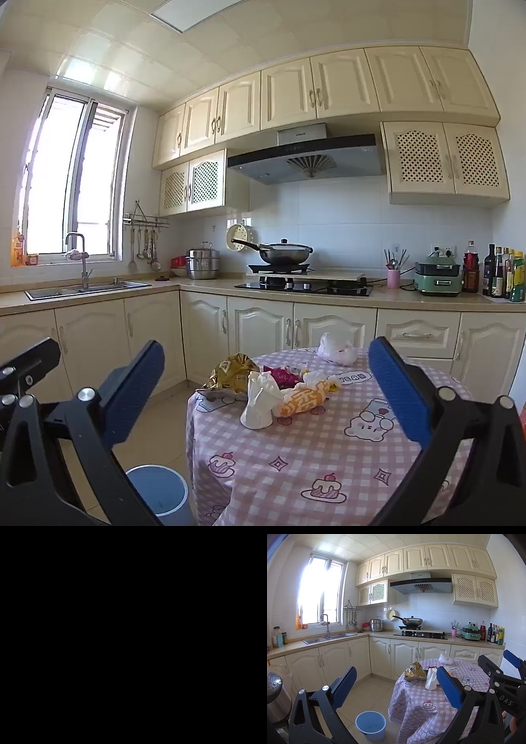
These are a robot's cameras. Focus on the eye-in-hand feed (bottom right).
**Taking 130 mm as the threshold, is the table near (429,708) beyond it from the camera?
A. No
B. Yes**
B.

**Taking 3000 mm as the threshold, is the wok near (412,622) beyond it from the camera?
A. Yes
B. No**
B.

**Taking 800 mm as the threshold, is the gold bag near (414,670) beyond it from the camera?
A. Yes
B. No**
B.

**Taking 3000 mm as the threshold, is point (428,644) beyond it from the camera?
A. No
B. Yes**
A.

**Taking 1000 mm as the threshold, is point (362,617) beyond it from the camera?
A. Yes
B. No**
A.

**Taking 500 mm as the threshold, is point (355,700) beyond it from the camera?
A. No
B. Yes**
B.

